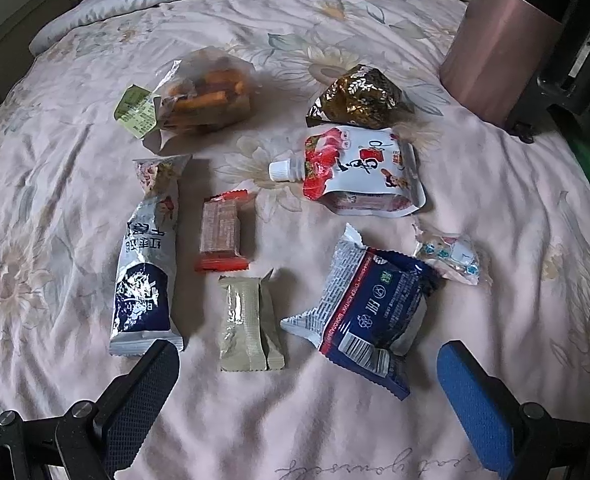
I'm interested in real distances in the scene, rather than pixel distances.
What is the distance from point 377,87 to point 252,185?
126 mm

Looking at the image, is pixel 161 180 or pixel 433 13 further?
pixel 433 13

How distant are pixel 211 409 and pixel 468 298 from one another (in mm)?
183

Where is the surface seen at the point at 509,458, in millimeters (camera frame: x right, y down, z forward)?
(52, 52, 47)

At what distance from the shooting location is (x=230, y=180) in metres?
0.24

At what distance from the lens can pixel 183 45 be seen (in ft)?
1.16

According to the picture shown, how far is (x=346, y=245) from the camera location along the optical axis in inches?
7.68

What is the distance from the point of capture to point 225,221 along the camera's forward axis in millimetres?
210

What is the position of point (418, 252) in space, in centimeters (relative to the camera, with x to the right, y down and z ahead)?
(7.6, 0.8, 18.2)

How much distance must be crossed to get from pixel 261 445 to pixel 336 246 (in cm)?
13.5

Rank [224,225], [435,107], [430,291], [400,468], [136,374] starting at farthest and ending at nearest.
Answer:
[435,107] → [224,225] → [430,291] → [400,468] → [136,374]

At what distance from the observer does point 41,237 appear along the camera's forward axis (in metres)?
0.21

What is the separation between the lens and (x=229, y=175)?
239mm

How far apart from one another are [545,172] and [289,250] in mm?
275

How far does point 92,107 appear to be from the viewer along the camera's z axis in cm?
29.4

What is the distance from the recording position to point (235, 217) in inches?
8.32

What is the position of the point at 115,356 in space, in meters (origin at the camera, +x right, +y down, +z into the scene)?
(-0.120, 0.075, 0.171)

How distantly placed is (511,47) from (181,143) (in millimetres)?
332

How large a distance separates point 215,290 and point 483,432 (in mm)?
173

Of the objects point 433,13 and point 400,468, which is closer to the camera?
point 400,468

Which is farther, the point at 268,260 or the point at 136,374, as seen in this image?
the point at 268,260

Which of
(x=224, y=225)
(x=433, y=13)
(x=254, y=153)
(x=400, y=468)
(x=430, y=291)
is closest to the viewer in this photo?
(x=400, y=468)

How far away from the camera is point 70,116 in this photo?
11.47 inches
